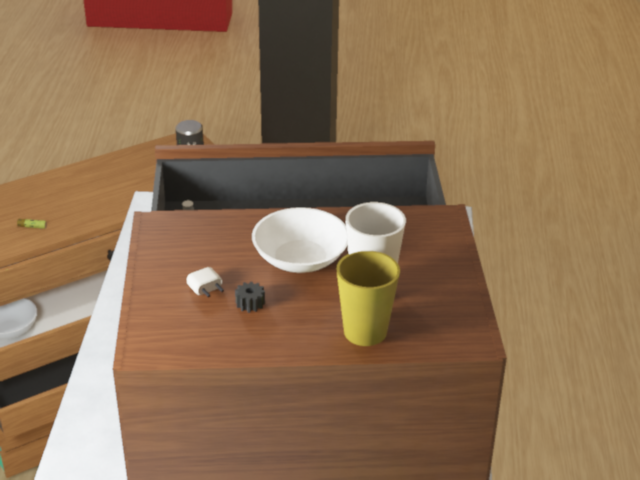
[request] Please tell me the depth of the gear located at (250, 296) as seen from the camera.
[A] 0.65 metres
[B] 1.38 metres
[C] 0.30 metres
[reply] B
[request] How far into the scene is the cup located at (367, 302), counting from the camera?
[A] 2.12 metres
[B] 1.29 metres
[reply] B
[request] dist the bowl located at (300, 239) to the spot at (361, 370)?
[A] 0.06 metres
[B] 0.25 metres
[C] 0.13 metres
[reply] B
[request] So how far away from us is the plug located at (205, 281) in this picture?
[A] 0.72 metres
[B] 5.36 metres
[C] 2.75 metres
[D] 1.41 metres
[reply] D
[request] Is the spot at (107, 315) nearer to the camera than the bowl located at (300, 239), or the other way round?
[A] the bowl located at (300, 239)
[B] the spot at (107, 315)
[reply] A
